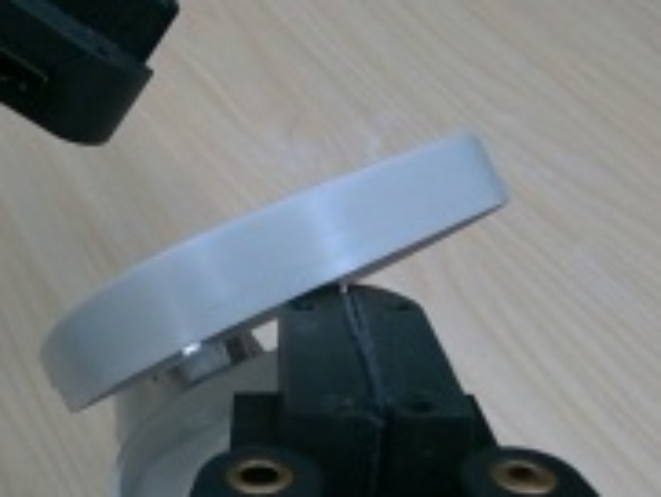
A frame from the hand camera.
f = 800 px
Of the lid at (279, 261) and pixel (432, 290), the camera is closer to the lid at (279, 261).
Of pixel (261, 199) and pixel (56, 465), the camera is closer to pixel (56, 465).
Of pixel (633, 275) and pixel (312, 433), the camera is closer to pixel (312, 433).
